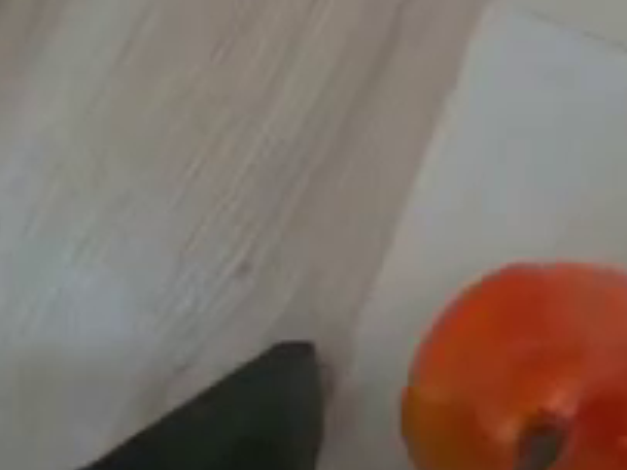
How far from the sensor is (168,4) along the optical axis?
0.403 ft

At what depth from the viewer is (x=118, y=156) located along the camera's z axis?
0.392 ft

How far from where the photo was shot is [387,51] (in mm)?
119

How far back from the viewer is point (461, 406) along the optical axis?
0.09m

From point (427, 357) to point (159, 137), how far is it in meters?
0.04

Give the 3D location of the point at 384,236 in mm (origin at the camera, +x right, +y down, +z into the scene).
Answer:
(8, 0, 115)

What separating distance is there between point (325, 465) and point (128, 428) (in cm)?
2.2

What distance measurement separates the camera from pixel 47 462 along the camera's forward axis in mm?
113

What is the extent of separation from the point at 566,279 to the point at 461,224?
21 mm

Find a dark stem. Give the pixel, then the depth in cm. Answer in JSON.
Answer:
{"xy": [535, 468], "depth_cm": 7.9}

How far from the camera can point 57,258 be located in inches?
4.63

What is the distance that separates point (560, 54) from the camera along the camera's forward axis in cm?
11.7

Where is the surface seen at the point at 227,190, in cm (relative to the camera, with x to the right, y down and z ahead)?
(-0.9, -0.5, 11.8)

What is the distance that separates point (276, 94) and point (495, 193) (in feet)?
0.09

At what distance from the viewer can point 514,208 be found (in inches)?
4.50
